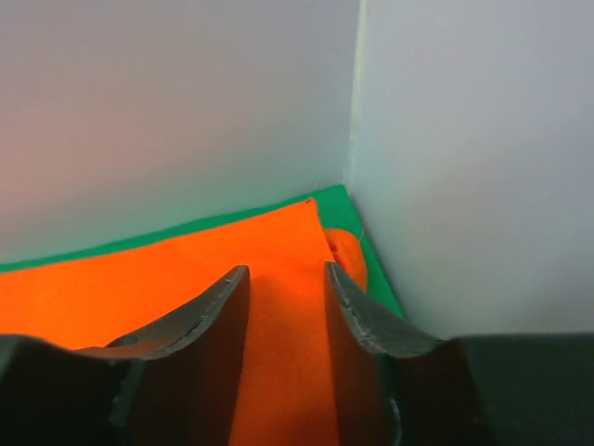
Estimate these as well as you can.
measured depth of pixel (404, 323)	8.6 centimeters.
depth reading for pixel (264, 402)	14.0 centimeters.
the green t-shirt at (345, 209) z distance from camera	22.5 centimeters.
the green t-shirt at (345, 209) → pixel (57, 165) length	15.2 centimeters.
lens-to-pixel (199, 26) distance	14.5 centimeters.
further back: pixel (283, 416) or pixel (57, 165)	Pixel (57, 165).
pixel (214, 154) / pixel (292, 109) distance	4.8 centimeters.
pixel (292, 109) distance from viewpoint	19.2 centimeters.
